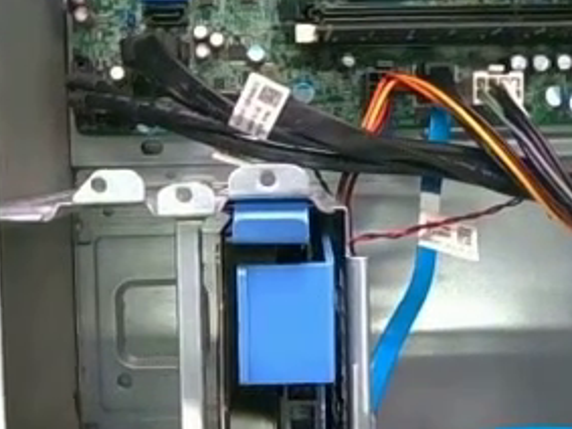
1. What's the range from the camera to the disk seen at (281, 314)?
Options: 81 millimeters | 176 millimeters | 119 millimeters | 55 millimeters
176 millimeters
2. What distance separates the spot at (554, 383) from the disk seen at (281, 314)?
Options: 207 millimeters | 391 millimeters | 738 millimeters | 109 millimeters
207 millimeters
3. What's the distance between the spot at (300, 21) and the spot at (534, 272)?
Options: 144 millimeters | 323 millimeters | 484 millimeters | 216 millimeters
144 millimeters
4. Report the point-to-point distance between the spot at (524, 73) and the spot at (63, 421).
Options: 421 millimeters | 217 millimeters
217 millimeters
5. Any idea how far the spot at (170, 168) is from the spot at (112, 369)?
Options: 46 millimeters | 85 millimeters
85 millimeters
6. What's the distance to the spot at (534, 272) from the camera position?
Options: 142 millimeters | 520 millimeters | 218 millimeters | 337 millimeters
337 millimeters
